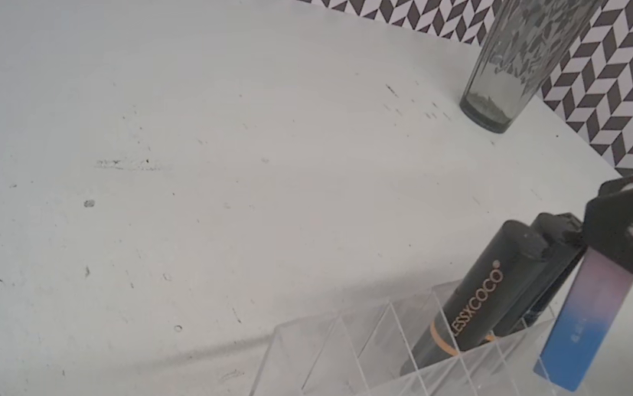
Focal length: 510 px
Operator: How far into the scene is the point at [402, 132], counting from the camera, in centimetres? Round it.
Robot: Maybe 50cm.
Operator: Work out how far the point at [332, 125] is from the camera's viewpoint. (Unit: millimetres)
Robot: The depth is 459mm.
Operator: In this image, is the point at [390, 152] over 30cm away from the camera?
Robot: Yes
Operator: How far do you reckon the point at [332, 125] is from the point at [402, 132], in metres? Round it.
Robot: It's about 0.08m.
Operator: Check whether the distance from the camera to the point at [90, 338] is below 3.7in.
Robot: No
